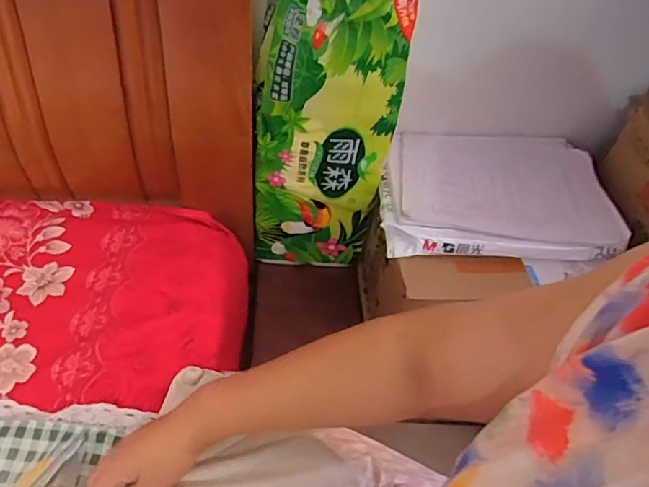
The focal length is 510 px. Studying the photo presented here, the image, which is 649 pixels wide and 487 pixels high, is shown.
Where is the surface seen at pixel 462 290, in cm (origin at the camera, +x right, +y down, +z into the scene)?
(18.5, 6.2, 73.9)

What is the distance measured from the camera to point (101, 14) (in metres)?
0.598

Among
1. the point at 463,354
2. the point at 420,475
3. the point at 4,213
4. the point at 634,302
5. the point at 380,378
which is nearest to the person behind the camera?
the point at 634,302

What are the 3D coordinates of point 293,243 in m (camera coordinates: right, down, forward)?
(-0.059, -0.001, 0.937)

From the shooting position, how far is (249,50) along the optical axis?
0.638 m

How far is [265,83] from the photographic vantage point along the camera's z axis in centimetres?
67.4

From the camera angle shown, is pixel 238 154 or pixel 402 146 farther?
pixel 402 146

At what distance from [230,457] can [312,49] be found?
472 millimetres

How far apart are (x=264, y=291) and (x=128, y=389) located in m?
0.329

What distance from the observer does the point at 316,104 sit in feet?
2.243

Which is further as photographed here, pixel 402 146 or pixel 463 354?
pixel 402 146

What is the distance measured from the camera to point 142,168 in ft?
2.529

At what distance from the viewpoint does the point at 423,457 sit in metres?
0.909

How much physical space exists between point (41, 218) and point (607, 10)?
0.920m

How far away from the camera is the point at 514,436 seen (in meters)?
0.336

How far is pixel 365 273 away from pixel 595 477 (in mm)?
700

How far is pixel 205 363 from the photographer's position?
70.1 centimetres

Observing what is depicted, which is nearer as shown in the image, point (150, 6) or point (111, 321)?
point (150, 6)

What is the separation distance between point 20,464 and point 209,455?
0.253 m

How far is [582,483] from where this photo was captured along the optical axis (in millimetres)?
275

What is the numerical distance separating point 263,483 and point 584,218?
559 mm

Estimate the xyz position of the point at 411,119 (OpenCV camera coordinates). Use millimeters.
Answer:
(140, -206, 861)

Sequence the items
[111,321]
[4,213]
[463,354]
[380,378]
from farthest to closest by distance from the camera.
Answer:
[4,213] → [111,321] → [380,378] → [463,354]
